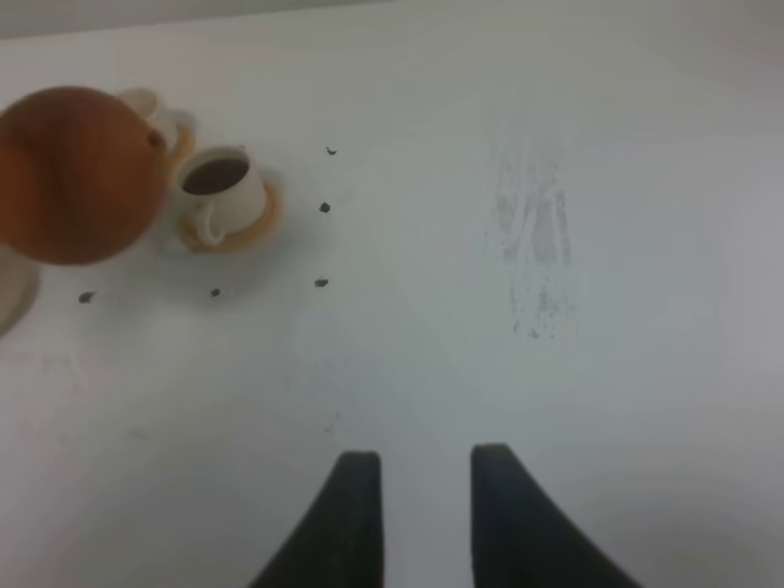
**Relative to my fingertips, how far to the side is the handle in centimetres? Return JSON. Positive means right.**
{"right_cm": -12.6}

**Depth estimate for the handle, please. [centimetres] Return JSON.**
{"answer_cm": 50.2}

